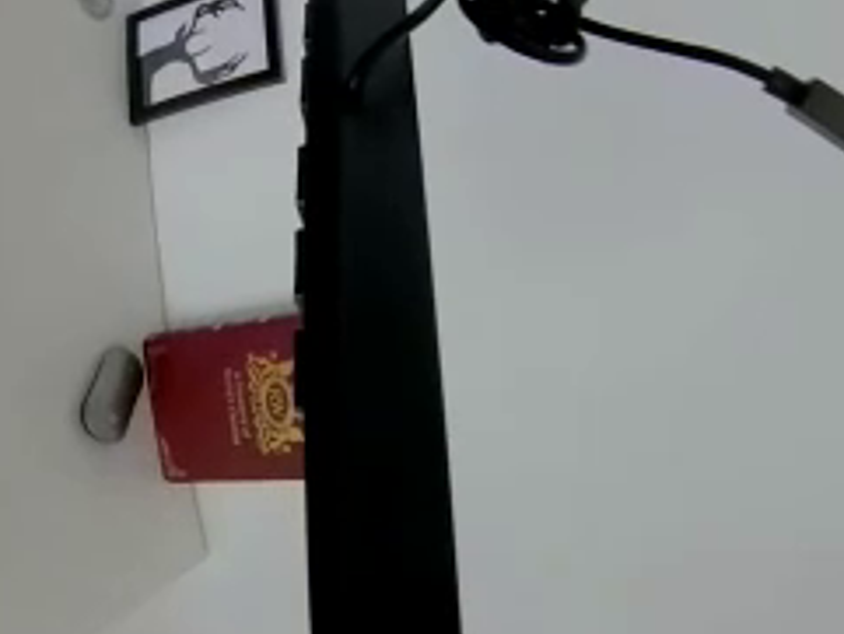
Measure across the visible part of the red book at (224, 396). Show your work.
Real span ≈ 16.5 cm
Endpoints: (221, 326), (228, 477)
Apparent span = √((228 − 221)² + (477 − 326)²) = 151 px
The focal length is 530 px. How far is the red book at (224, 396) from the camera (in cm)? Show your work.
Depth = focal length × real span ÷ apparent span = 530 × 16.5 ÷ 151 = 57.9 cm
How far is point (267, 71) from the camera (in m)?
0.520
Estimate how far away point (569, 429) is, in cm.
51.2
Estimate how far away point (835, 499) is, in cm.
44.5
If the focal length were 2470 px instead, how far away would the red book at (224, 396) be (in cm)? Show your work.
Depth = focal length × real span ÷ apparent span = 2470 × 16.5 ÷ 151 = 269.9 cm
